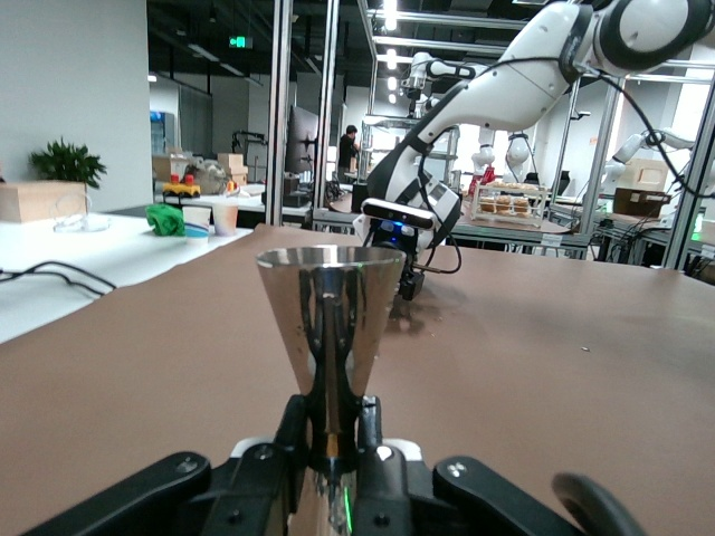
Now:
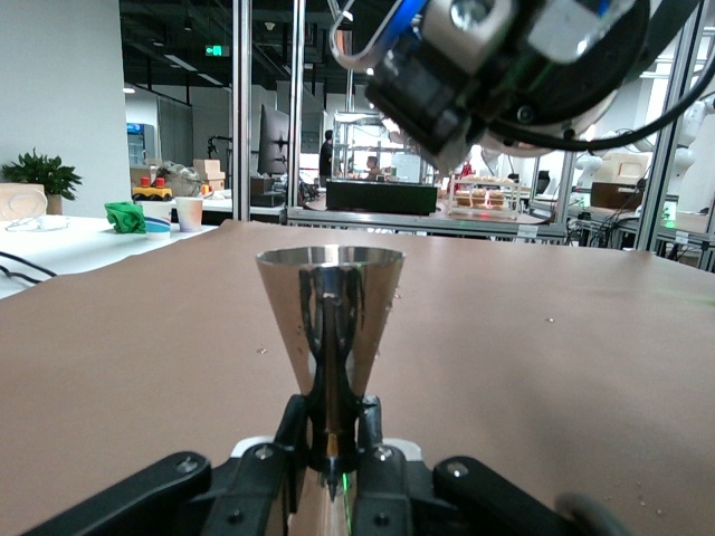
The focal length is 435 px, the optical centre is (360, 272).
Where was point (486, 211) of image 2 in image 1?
[509, 218]
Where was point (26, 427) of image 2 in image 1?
[132, 451]
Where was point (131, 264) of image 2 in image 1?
[179, 274]
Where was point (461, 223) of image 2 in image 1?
[483, 230]
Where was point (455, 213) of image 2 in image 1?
[478, 219]
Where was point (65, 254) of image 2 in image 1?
[112, 258]
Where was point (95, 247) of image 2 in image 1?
[138, 251]
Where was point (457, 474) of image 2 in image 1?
on the gripper
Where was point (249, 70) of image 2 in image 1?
[286, 79]
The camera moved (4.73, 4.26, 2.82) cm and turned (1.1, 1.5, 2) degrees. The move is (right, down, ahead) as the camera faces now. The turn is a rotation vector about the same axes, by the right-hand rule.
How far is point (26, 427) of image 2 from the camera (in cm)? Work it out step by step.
Same point in image 1: (132, 451)
Lens distortion: small
Without the rotation = (132, 451) rotated by (-1.1, -1.5, -2) degrees = (122, 472)
Parallax in x = 122 − 26 = 96 px
Pixels from centre = 122 − 360 = -238 px
Depth = (focal length × move right − pixels from centre × move ahead) / parallax = (435 × 4.73 − (-238) × 2.82) / 96 = (2057.55 − (-671.16)) / 96 = 2728.71 / 96 = 28.4 cm
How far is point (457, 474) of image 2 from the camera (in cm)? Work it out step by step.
Same point in image 1: it moves with the camera, so can't triangulate
Estimated depth ≈ 10.8 cm
